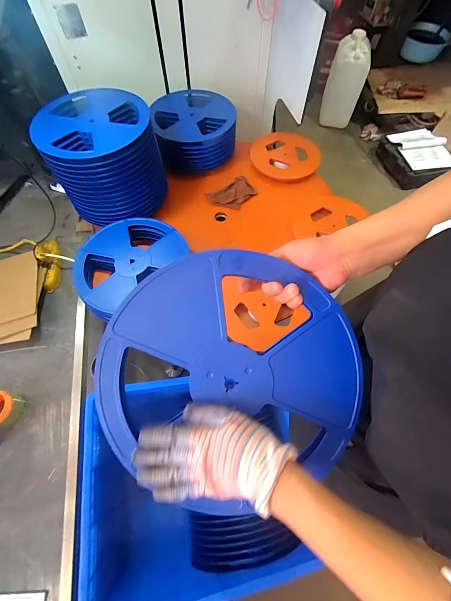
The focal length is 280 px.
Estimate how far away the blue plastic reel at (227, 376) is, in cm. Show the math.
Endpoints: (94, 369), (362, 369)
Real span ≈ 33.1 cm
Span in pixels = 362 - 94 = 268 px
Distance = focal length × real span / span in pixels = 280 × 33.1 / 268 = 34.6 cm
